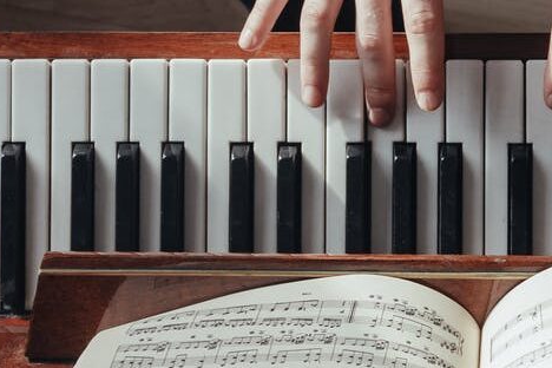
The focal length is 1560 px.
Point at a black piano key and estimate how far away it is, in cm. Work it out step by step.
Location: (12, 227)
Opposite edges: (11, 310), (14, 143)
Size in the image = sqrt((14 - 11)**2 + (310 - 143)**2) = 167 px
True size ~ 9.7 cm
Depth = focal length * true size / size in the image = 1560 * 9.7 / 167 = 90.6 cm
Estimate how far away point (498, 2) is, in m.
1.058
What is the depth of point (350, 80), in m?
0.902
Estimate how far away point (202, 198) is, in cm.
90.4
